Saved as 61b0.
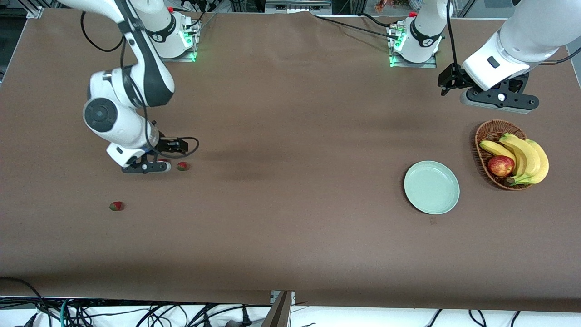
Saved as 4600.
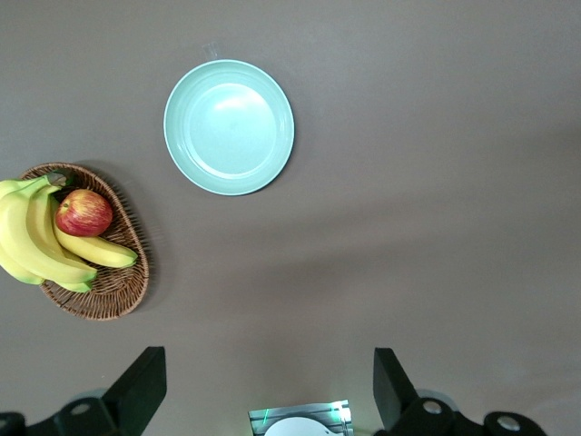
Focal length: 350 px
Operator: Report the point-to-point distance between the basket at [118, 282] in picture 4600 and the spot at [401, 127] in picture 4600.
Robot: Approximately 54.4 centimetres.
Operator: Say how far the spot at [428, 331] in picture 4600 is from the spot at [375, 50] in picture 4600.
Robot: Approximately 47.0 centimetres.
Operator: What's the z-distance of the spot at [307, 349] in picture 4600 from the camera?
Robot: Approximately 63.9 centimetres.
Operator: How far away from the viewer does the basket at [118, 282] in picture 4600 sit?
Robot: Approximately 62.2 centimetres.
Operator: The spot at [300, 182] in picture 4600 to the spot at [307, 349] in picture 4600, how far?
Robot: Approximately 30.7 centimetres.
